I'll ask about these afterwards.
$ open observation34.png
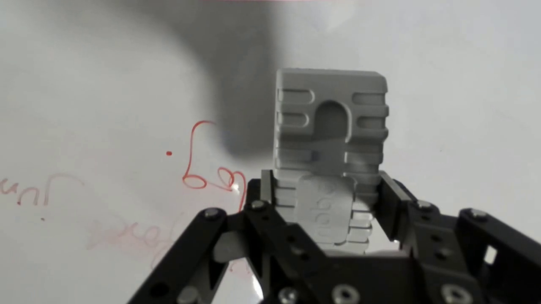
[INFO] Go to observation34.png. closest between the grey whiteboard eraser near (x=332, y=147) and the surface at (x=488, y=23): The grey whiteboard eraser near (x=332, y=147)
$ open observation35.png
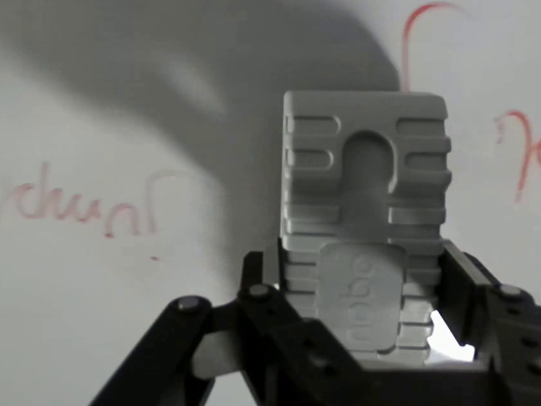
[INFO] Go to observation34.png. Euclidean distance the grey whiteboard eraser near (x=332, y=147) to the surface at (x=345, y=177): 17 millimetres
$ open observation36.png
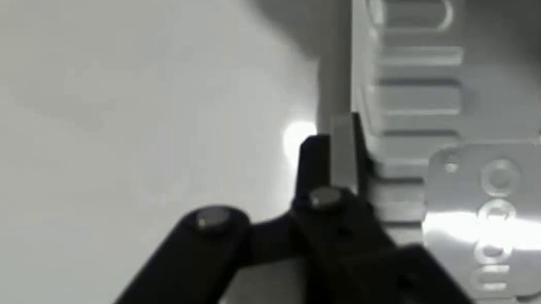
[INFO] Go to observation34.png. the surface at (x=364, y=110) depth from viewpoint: 142 millimetres
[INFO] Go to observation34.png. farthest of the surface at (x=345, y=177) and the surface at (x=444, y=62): The surface at (x=444, y=62)
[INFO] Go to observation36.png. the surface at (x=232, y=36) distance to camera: 183 millimetres
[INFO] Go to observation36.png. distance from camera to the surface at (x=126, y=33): 181 millimetres
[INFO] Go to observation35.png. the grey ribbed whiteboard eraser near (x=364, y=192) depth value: 149 millimetres
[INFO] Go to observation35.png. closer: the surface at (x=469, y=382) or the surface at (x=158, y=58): The surface at (x=469, y=382)
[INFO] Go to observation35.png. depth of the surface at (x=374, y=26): 190 millimetres
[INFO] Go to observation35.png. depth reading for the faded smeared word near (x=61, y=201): 218 millimetres
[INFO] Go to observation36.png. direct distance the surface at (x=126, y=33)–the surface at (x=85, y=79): 18 millimetres
